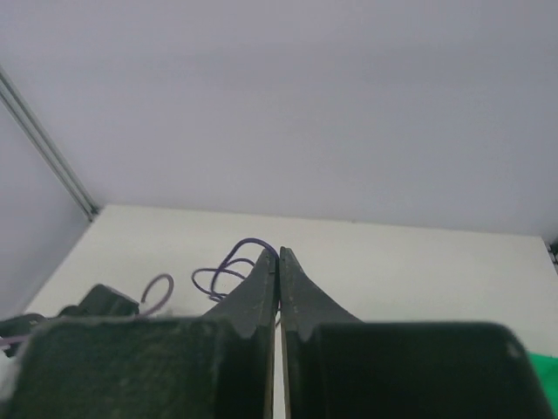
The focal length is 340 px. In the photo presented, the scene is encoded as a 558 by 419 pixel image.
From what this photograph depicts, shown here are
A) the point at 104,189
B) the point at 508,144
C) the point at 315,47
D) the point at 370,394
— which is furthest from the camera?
the point at 104,189

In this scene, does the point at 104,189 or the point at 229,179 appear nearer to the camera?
the point at 229,179

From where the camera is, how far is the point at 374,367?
1.20 inches

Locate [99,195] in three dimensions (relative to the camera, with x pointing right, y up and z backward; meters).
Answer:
(-0.509, 0.051, -0.955)

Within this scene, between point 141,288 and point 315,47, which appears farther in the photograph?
point 141,288

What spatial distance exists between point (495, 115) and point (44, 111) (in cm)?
93.1

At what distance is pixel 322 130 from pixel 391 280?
33.5cm

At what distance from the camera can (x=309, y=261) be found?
755 millimetres

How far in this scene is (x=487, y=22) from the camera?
1.577 ft

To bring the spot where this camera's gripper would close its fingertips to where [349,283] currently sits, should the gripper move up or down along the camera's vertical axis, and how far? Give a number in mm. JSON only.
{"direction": "down", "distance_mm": 125}

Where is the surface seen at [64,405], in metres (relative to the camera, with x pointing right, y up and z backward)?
(-0.018, -0.016, -0.028)

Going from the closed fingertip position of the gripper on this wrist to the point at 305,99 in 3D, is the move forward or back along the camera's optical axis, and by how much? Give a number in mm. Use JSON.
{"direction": "forward", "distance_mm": 472}

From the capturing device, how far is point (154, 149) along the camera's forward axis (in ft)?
2.576

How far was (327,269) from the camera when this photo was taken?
28.95 inches

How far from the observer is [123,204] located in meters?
0.963

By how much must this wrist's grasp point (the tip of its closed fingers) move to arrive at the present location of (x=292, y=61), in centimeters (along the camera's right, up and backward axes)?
(2.3, 27.7, -42.7)

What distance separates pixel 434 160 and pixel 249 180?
1.297 ft

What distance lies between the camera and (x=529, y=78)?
520mm

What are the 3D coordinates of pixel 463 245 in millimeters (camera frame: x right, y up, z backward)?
(400, -69, -738)

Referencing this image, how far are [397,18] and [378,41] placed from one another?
1.53 inches

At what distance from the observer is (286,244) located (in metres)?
0.795

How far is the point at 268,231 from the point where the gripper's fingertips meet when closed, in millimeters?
681

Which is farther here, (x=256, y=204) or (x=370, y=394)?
(x=256, y=204)

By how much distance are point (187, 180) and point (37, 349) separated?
83.7cm

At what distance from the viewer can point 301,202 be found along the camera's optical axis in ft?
2.663

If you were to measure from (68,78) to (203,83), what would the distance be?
0.979ft

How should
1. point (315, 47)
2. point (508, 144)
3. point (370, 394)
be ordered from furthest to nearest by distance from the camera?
point (508, 144), point (315, 47), point (370, 394)
